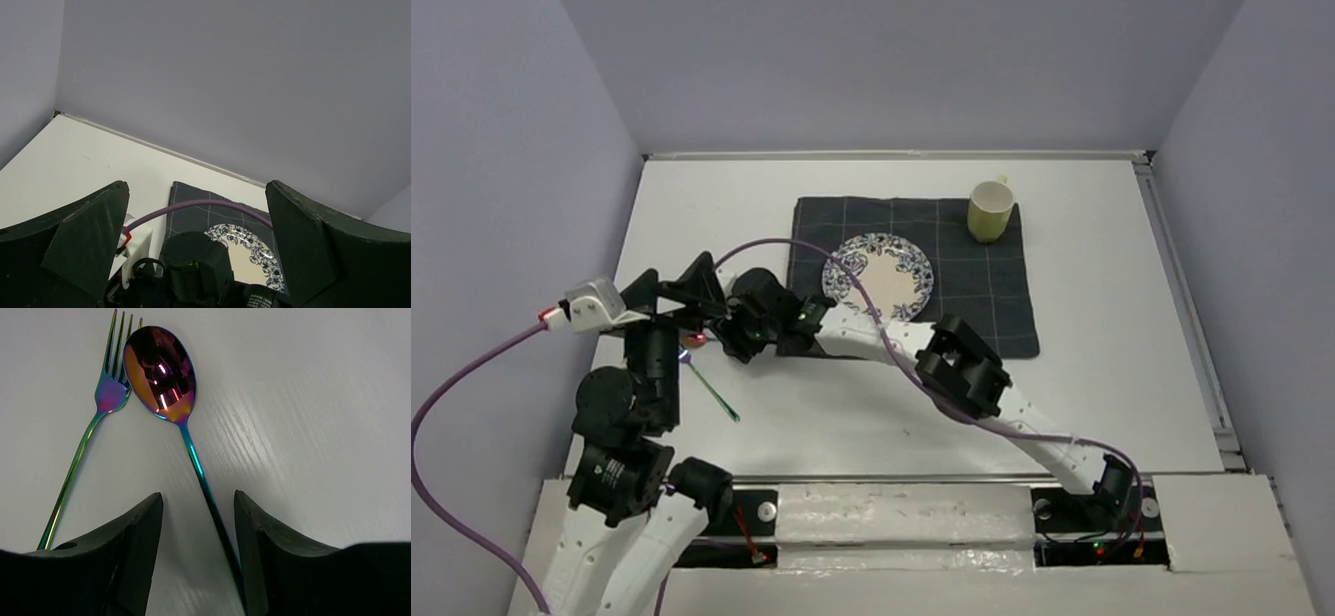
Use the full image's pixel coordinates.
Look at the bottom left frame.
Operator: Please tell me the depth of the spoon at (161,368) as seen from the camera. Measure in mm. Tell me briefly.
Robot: Looking through the camera, the spoon at (161,368) is about 142 mm away.
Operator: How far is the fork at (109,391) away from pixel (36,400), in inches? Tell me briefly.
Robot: The Euclidean distance from the fork at (109,391) to pixel (36,400) measures 2.2 in.
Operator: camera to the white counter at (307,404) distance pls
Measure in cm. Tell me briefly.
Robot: Relative to the camera, the white counter at (307,404) sits at a depth of 14.2 cm.
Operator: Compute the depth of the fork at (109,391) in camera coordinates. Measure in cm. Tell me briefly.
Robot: The z-distance from the camera to the fork at (109,391) is 16.0 cm.
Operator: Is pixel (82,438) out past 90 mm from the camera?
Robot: yes
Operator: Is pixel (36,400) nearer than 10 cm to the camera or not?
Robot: no
